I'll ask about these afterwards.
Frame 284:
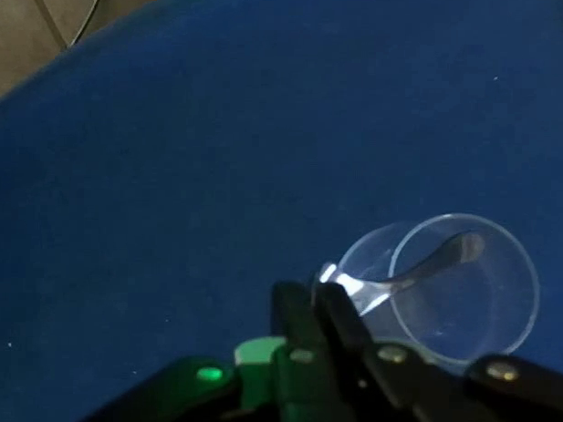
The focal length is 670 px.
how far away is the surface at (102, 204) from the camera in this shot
about 40 centimetres
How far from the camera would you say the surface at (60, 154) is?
about 40 centimetres
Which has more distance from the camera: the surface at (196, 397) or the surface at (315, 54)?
the surface at (315, 54)
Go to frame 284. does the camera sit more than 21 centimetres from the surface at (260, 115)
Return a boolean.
true
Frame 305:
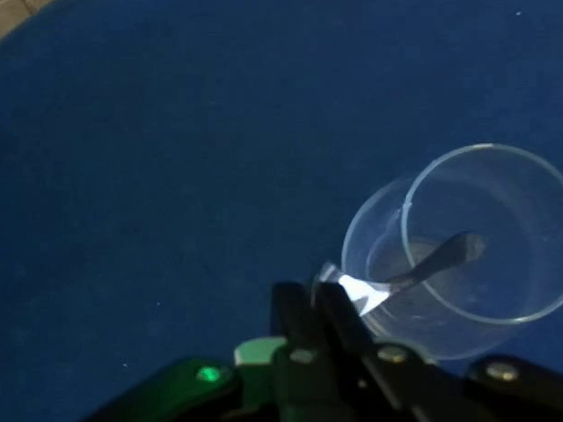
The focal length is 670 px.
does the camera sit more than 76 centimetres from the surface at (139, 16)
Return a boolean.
false
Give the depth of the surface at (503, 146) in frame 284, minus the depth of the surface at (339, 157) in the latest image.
8 centimetres
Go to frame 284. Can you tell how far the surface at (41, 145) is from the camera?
about 40 centimetres
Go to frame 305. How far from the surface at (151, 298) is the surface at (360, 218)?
about 12 centimetres
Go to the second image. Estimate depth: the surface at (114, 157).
about 36 centimetres
